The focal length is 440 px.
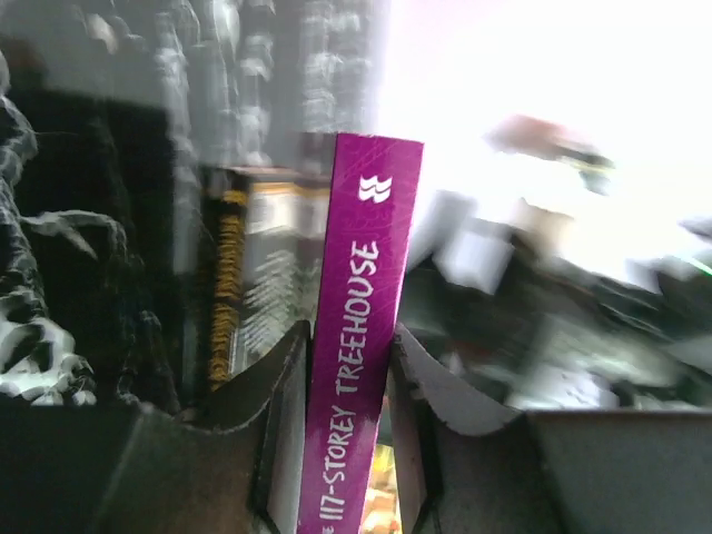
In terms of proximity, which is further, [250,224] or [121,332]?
[250,224]

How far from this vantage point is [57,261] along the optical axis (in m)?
0.13

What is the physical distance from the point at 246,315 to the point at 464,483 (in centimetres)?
21.7

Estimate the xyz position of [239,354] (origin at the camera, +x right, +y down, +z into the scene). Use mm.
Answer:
(-71, 50, 262)

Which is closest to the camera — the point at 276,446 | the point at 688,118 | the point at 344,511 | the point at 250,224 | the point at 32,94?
the point at 276,446

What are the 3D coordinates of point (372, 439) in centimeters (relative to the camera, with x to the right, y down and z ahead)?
(0.4, 5.1, 13.0)

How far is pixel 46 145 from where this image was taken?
119 mm

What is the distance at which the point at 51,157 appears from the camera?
12.2cm

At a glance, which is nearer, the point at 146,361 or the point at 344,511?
the point at 344,511

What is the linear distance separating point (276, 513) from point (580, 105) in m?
0.66

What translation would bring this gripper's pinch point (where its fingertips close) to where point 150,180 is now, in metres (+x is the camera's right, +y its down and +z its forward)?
(-0.077, -0.054, 0.016)

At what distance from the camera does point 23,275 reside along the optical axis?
12.1 cm

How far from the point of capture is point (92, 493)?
0.03 meters

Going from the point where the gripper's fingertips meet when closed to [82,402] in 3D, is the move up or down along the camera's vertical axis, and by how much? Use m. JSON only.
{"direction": "down", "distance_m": 0.028}

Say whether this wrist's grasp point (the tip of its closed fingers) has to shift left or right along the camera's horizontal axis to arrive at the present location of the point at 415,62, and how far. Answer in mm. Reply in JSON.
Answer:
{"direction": "right", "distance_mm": 81}

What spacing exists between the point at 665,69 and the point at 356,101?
1.368 ft

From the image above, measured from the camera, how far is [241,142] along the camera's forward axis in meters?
0.23

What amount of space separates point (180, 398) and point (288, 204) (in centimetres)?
12.4

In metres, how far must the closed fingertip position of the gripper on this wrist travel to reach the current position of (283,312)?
0.15

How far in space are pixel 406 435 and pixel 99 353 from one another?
0.13 m

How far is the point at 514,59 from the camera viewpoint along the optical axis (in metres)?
0.57

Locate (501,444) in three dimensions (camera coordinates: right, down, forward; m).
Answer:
(0.014, 0.017, 0.043)

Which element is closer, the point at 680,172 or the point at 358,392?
the point at 358,392

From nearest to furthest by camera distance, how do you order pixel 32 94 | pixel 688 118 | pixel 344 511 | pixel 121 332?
pixel 32 94
pixel 344 511
pixel 121 332
pixel 688 118

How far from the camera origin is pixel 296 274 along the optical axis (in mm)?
304

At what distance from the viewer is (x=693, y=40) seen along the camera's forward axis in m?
0.54

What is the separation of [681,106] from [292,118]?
22.05 inches
